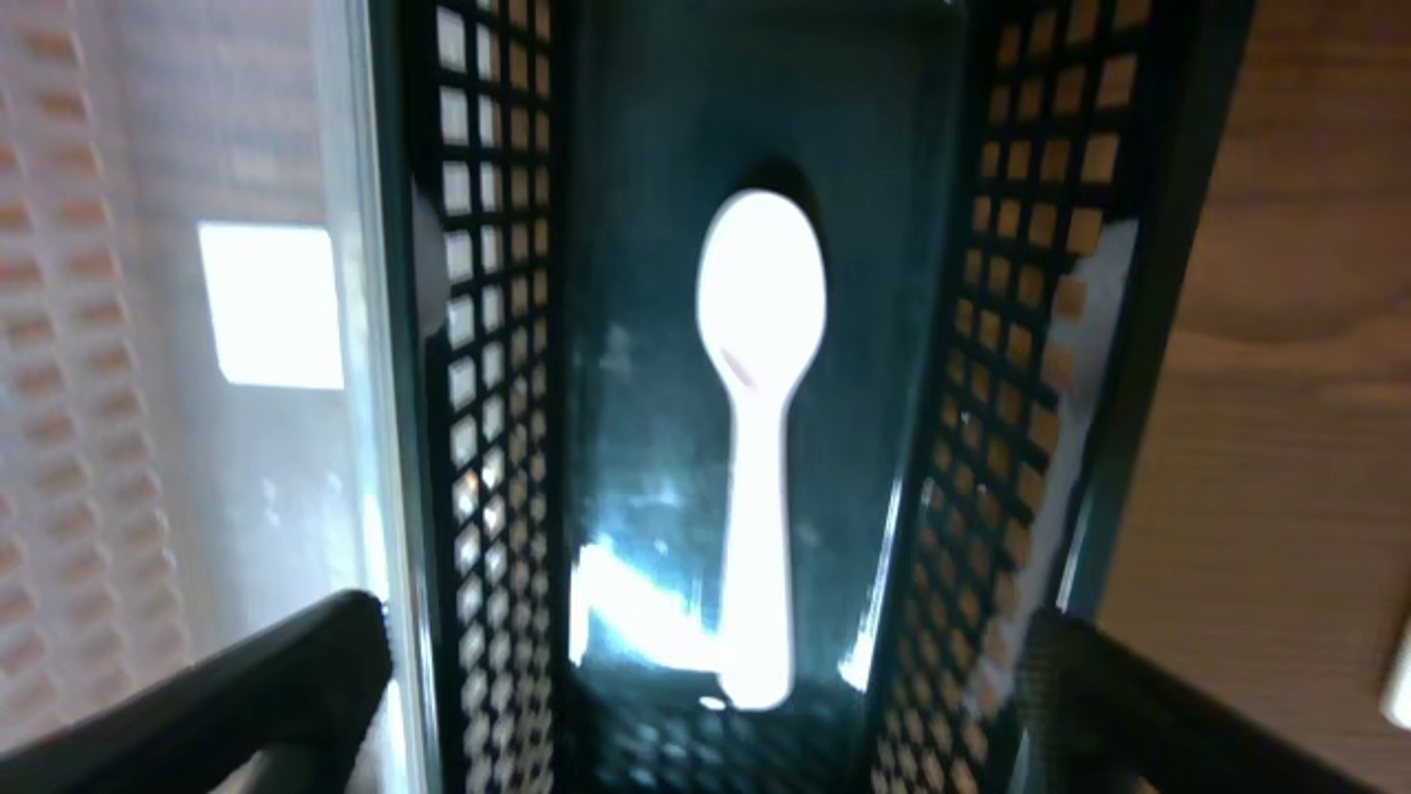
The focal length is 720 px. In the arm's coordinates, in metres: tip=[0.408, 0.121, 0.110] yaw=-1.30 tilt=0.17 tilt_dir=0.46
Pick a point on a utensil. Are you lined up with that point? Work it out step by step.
Utensil: pixel (759, 442)
Where the gripper would land: (714, 412)
Gap right in the picture ~ 0.013 m
Gap up in the picture ~ -0.009 m
Picture right, in the arm's axes = (cos(yaw), sin(yaw)) = (cos(-1.30), sin(-1.30)) = (0.267, -0.964)
Picture up, in the arm's axes = (-sin(yaw), cos(yaw)) = (0.964, 0.267)
Move = gap right * picture right + gap up * picture up = 0.013 * (0.267, -0.964) + (-0.009) * (0.964, 0.267) = (-0.005, -0.015) m
Goal = tip + move = (0.408, 0.121) + (-0.005, -0.015) = (0.403, 0.106) m
Distance to move = sqrt((-0.005)**2 + (-0.015)**2) = 0.016 m
Lined up (within 0.02 m)? 0.016 < 0.02, so yes
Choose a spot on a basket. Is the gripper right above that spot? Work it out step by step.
Basket: pixel (486, 331)
Where the gripper would land: (714, 412)
Gap right in the picture ~ -0.046 m
Gap up in the picture ~ 0.032 m
Picture right, in the arm's axes = (cos(yaw), sin(yaw)) = (cos(-1.30), sin(-1.30)) = (0.267, -0.964)
Picture up, in the arm's axes = (-sin(yaw), cos(yaw)) = (0.964, 0.267)
Move = gap right * picture right + gap up * picture up = -0.046 * (0.267, -0.964) + 0.032 * (0.964, 0.267) = (0.019, 0.053) m
Goal = tip + move = (0.408, 0.121) + (0.019, 0.053) = (0.427, 0.174) m
Distance to move = sqrt(0.019**2 + 0.053**2) = 0.056 m
Lined up (within 0.02 m)? 0.056 >= 0.02, so no
